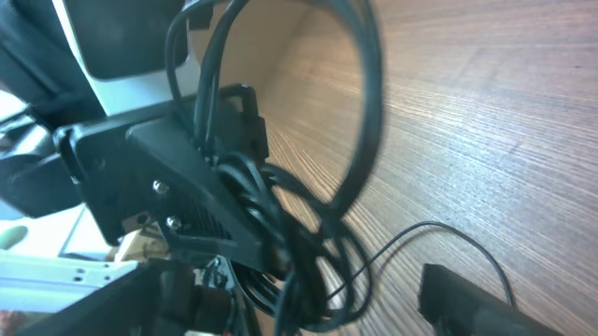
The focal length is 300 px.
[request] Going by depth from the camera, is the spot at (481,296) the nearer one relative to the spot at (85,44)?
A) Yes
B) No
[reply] A)
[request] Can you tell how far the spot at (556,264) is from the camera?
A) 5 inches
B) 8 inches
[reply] B)
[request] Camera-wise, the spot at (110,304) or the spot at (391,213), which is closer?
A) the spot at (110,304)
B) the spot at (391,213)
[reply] A)
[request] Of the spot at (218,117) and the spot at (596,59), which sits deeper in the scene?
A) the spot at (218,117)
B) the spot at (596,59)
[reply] B)
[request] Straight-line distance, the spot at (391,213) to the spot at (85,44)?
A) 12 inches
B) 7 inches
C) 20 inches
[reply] A)
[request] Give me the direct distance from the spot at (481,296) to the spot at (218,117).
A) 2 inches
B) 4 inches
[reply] B)
